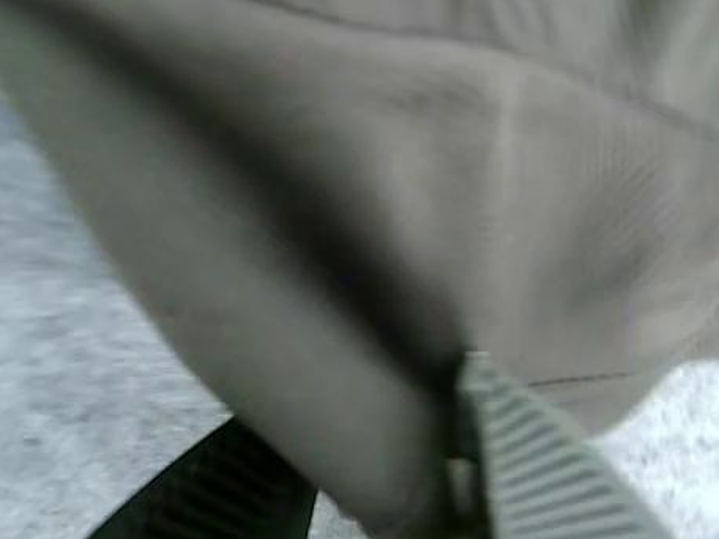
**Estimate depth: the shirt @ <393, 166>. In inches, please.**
4.5 in

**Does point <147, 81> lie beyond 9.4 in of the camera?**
nope

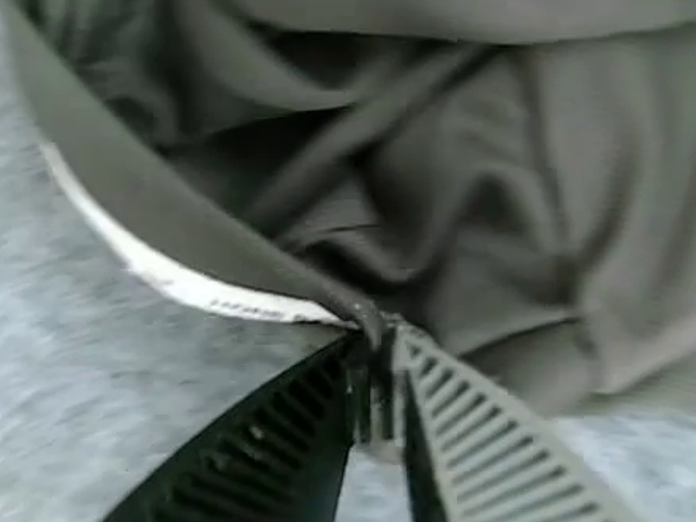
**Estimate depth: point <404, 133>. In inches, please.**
5.2 in

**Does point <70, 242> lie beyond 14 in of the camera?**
nope

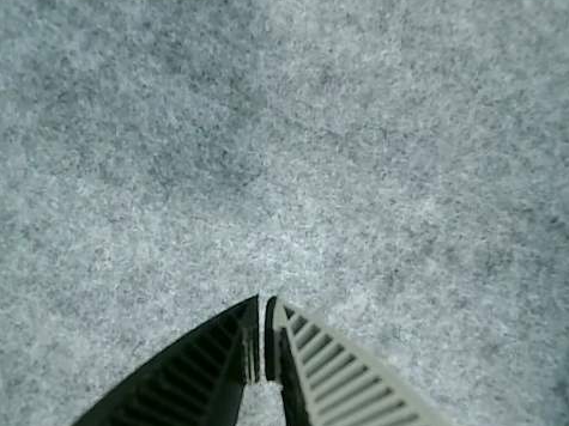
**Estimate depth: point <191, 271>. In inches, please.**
5.9 in

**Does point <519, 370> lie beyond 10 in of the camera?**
nope

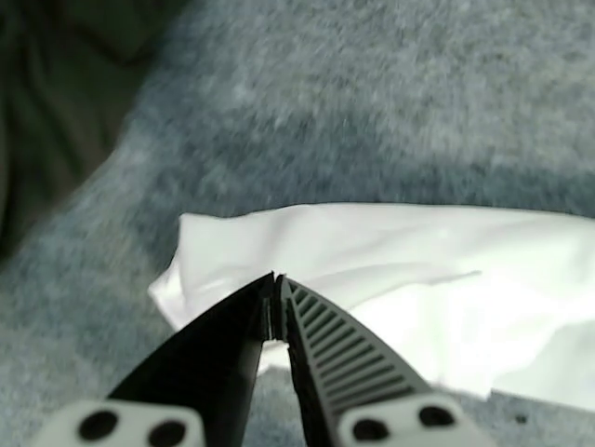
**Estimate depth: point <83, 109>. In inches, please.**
5.6 in

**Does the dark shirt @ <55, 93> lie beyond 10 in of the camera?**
nope

